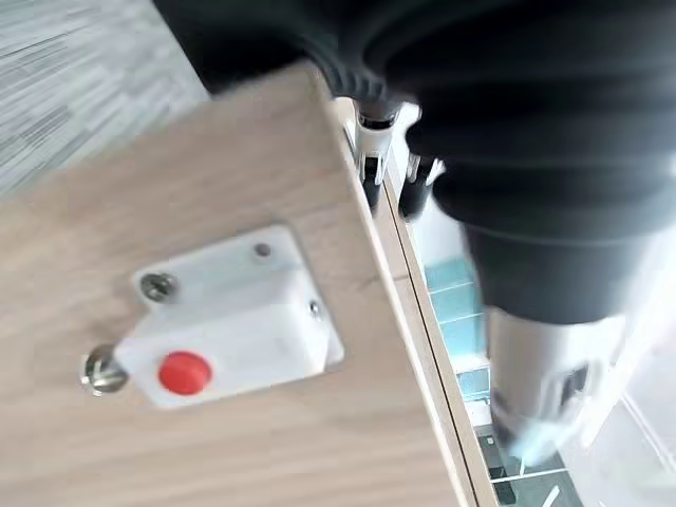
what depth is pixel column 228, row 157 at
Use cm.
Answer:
approximately 8.3cm
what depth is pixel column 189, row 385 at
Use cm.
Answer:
approximately 9.3cm
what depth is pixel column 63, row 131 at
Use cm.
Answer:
approximately 95.5cm
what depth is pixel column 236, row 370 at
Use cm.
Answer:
approximately 9.3cm
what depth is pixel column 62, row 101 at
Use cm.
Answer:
approximately 98.1cm
